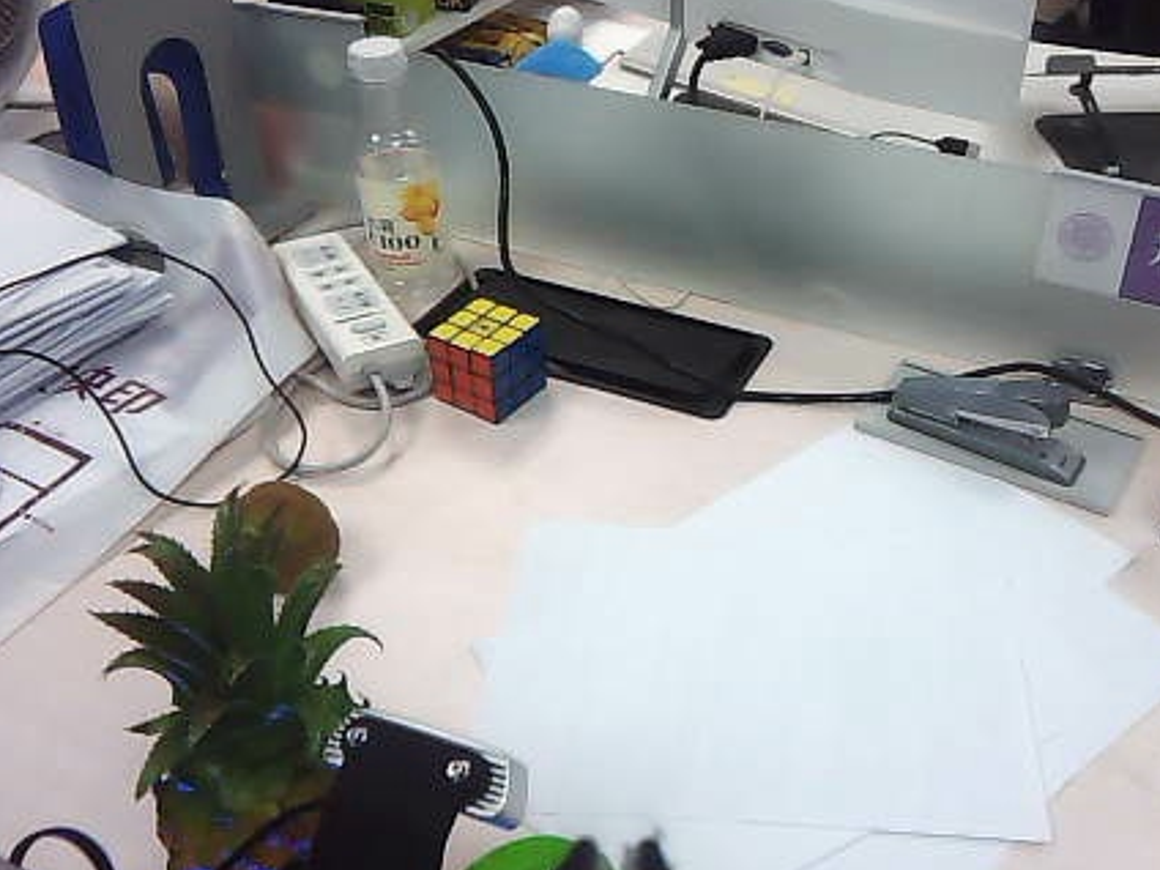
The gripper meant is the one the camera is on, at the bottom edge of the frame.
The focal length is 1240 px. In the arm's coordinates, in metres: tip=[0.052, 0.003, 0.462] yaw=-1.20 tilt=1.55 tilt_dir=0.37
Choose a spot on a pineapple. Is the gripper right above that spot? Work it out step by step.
Pineapple: pixel (239, 677)
Spot straight below the gripper: below the image
Offset right in the image ≈ -0.170 m
Offset up in the image ≈ 0.258 m
Image right, in the arm's axes = (cos(yaw), sin(yaw)) = (cos(-1.20), sin(-1.20)) = (0.362, -0.932)
Image up, in the arm's axes = (-sin(yaw), cos(yaw)) = (0.932, 0.362)
Move = offset right × image right + offset up × image up = -0.170 × (0.362, -0.932) + 0.258 × (0.932, 0.362) = (0.179, 0.252) m
Target = tip + move = (0.052, 0.003) + (0.179, 0.252) = (0.231, 0.255) m
Length of the move = √(0.179² + 0.252²) = 0.309 m
Lined up (within 0.02 m)? 0.309 ≥ 0.02, so no
